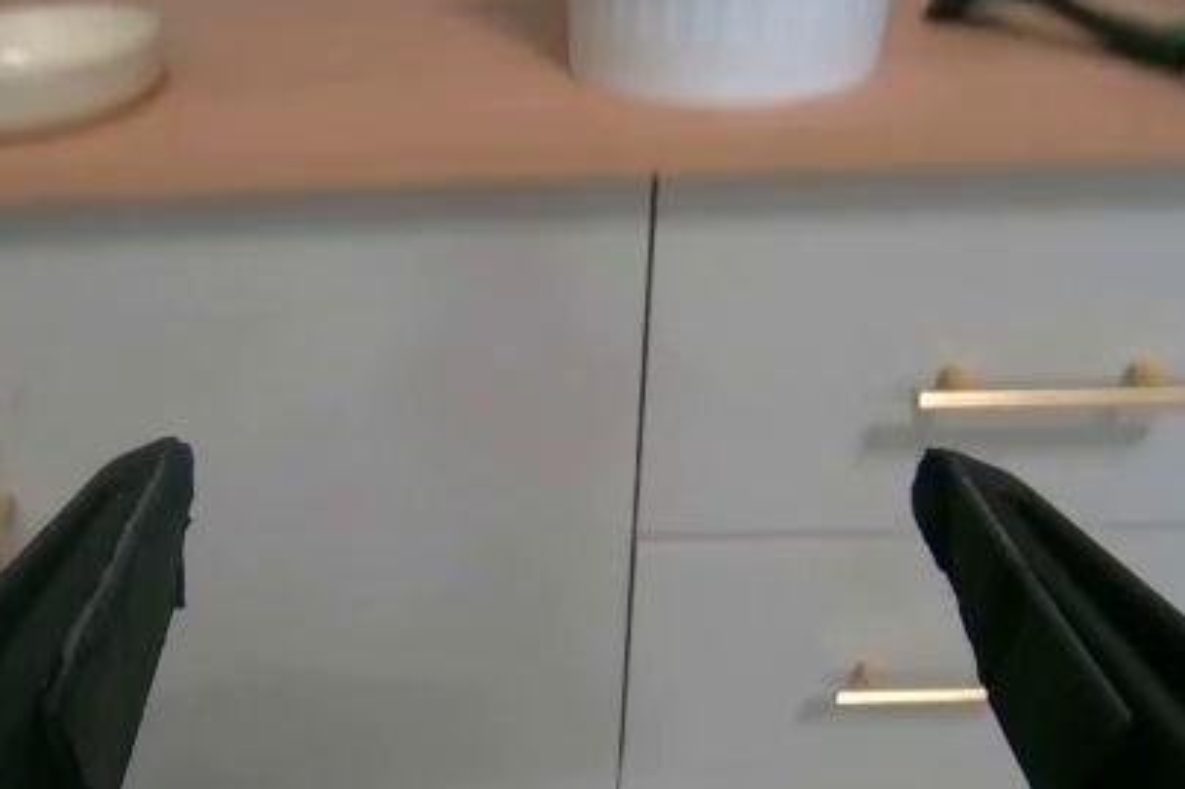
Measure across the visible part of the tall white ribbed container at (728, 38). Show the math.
Physical size ≈ 12.8 cm
Opposite edges: (573, 38), (884, 38)
Size in the image = 884 - 573 = 311 px
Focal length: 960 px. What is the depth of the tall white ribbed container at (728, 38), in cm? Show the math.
Distance = focal length · physical size / size in the image = 960 · 12.8 / 311 = 39.5 cm
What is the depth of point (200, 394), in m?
0.468
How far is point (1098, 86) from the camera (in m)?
0.401
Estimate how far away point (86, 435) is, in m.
0.488
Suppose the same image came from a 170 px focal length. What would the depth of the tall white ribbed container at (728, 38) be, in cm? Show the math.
Distance = focal length · physical size / size in the image = 170 · 12.8 / 311 = 7.0 cm
